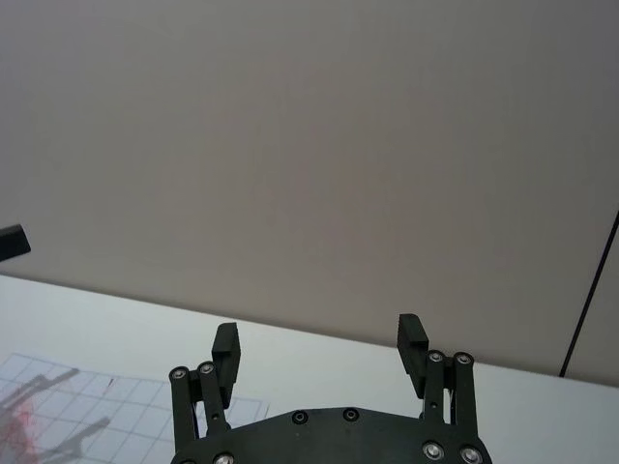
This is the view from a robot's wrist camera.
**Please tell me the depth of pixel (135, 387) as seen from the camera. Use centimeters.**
38.7 centimeters

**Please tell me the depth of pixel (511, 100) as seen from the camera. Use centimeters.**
30.5 centimeters

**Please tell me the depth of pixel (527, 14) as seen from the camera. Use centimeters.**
27.8 centimeters

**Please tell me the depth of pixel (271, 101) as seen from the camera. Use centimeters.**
35.6 centimeters

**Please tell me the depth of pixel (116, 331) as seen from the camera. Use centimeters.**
45.2 centimeters

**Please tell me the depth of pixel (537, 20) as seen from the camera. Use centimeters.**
27.8 centimeters

